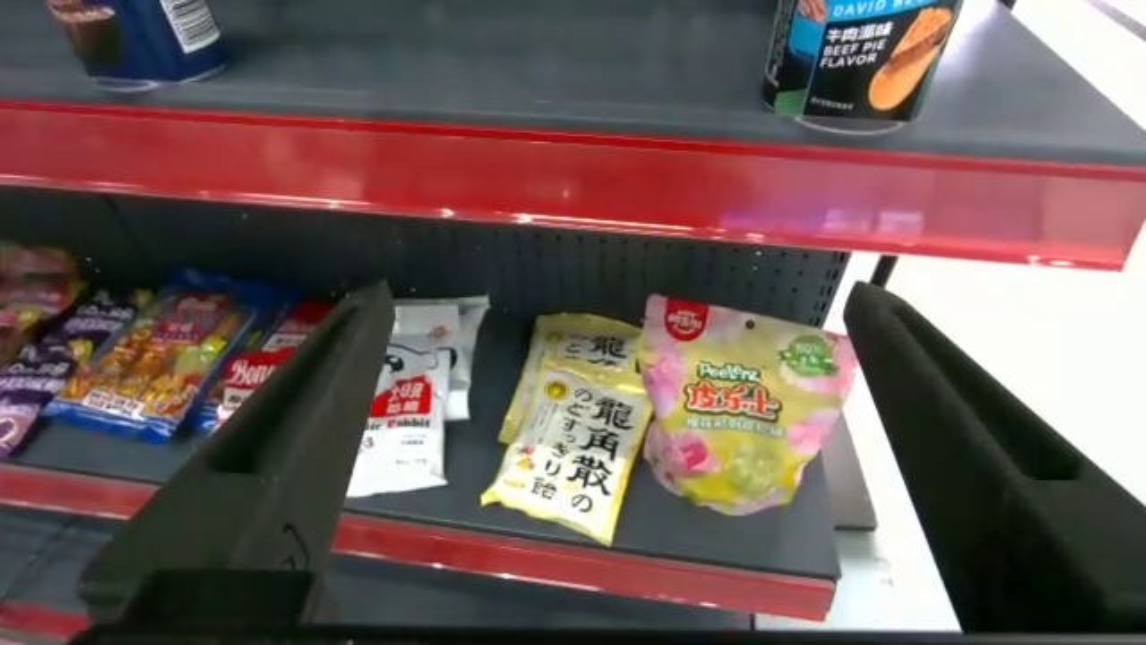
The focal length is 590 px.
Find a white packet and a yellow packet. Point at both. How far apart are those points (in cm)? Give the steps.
White packet: pixel (400, 464), depth ~ 59.8 cm
Yellow packet: pixel (570, 454), depth ~ 59.8 cm
Gap across the image ~ 17.3 cm
Depth gap = 59.8 - 59.8 = 0.0 cm
Distance = sqrt(gap across the image**2 + depth gap**2) = sqrt(17.3**2 + 0.0**2) = 17.3 cm
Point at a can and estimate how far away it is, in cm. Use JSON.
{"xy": [145, 42], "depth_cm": 25.7}
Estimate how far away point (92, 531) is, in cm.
101.4
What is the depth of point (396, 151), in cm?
24.9
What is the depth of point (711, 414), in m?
0.522
